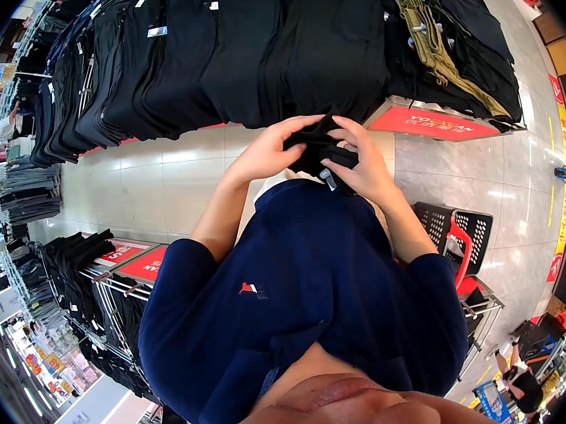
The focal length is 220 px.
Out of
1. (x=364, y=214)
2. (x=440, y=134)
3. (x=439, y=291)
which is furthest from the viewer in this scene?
(x=440, y=134)

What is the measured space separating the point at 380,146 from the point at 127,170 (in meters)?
2.10

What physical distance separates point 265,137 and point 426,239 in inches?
13.09

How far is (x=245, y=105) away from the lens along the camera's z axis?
68.2 centimetres

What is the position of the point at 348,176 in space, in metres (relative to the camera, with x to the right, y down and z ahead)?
(0.099, -0.053, 0.316)

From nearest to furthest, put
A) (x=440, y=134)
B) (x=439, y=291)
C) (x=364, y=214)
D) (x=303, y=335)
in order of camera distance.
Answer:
(x=303, y=335), (x=439, y=291), (x=364, y=214), (x=440, y=134)

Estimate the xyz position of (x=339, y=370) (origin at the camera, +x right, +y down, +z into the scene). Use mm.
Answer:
(54, 152, 163)

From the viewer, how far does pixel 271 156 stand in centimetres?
30.7

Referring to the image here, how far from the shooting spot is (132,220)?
168.4 centimetres

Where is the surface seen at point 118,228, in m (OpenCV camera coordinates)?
(-1.649, 0.167, 1.724)

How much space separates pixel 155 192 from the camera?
1614 millimetres

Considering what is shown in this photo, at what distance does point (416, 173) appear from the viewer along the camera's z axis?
129.7 cm

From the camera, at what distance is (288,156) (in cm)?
31.5

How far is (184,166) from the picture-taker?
1555 mm

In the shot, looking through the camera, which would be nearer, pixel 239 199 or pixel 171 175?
pixel 239 199

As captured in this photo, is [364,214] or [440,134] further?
[440,134]

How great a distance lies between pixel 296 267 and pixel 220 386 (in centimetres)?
18.0

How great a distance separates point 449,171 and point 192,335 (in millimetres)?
1732

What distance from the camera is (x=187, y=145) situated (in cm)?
149.4

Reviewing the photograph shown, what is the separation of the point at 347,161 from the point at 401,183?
125.4 cm

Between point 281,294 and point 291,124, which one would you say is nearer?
point 281,294

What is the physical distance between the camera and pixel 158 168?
1.56 m

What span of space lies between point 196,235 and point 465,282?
123.2 centimetres
